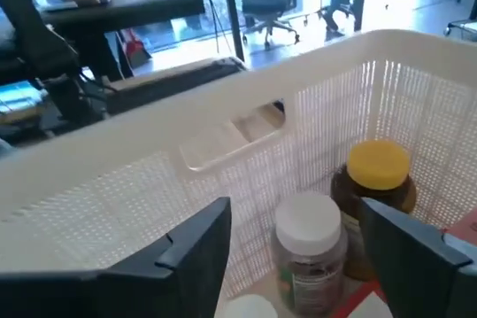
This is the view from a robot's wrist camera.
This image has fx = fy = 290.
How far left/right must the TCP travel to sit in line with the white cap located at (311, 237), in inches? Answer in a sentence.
The side-to-side move that centers the gripper on the white cap located at (311, 237) is 0.7in right.
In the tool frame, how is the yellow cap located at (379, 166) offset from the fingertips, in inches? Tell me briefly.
Move the gripper 2.9in right, 1.1in down and 4.4in forward.
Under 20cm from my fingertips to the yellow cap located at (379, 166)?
Yes
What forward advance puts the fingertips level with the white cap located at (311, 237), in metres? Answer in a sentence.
The gripper's remaining advance to be level with the white cap located at (311, 237) is 0.073m.
